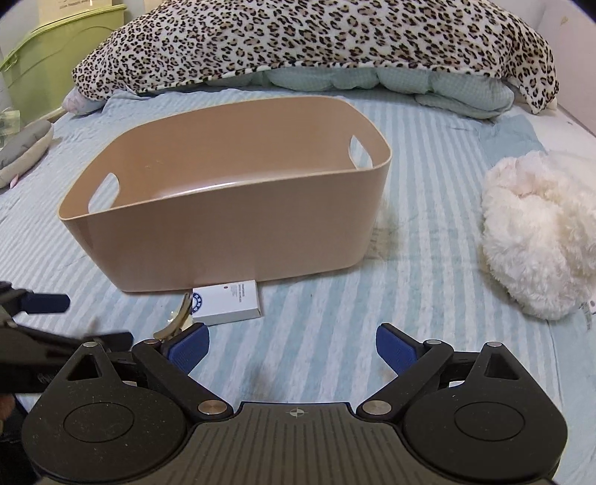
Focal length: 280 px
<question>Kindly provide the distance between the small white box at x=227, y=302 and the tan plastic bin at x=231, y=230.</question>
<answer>Approx. 6.9 cm.</answer>
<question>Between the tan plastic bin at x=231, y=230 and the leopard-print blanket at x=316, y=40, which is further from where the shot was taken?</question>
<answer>The leopard-print blanket.</answer>
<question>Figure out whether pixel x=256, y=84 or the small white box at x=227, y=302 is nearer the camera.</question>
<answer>The small white box at x=227, y=302.</answer>
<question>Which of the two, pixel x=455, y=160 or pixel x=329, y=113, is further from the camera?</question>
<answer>Pixel x=455, y=160.</answer>
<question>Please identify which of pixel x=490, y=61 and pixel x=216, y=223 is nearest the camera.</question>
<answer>Pixel x=216, y=223.</answer>
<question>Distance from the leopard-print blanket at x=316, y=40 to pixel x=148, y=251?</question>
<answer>Approx. 61.4 cm.</answer>
